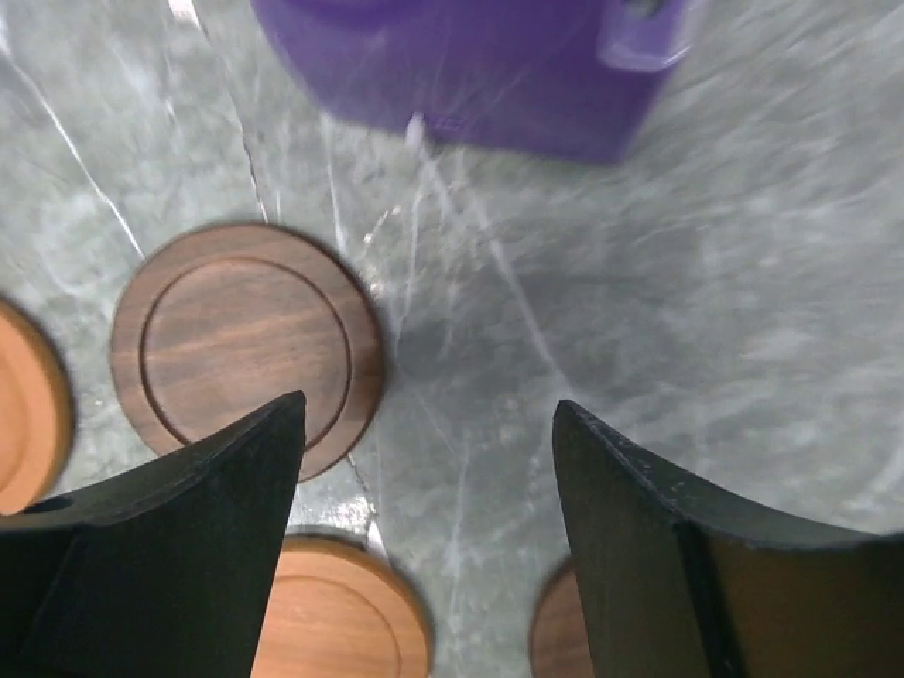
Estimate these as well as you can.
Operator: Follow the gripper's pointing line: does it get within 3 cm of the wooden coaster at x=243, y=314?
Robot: Nope.
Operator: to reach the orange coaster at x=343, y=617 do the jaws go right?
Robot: Nope.
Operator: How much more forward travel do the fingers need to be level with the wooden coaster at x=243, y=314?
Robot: 4 cm.
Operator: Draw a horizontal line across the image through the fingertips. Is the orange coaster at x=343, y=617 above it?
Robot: Nope.
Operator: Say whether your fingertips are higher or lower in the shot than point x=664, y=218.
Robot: Lower.
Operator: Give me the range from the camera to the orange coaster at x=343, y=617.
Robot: 20 cm.
